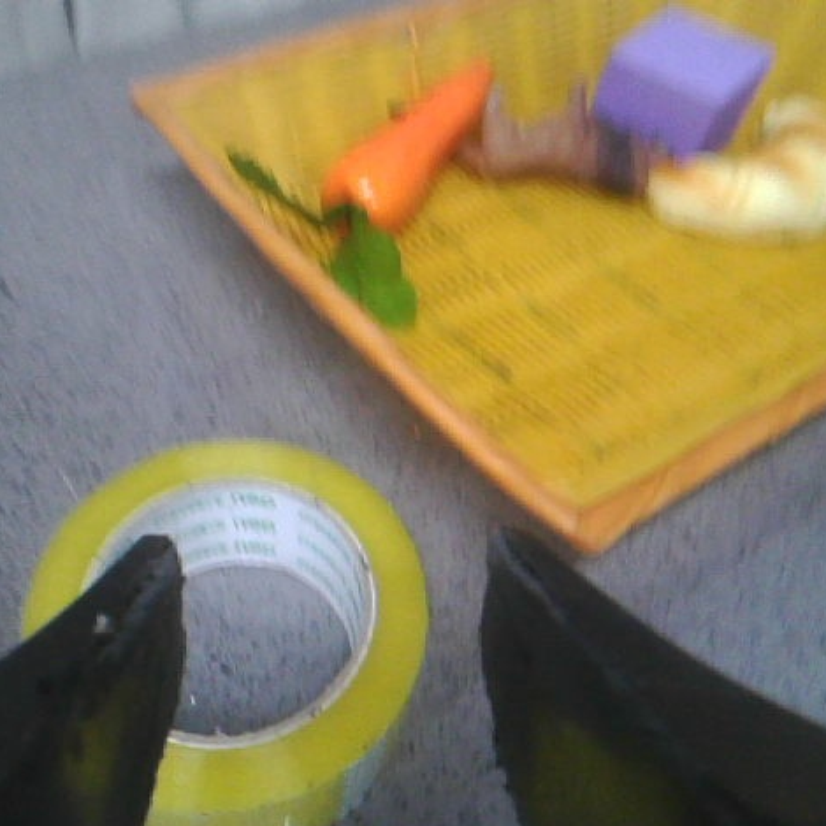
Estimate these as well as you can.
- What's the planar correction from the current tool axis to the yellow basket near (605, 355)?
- right: 12.2 cm, then down: 4.7 cm
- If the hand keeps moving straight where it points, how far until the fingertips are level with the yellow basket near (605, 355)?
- 25.7 cm
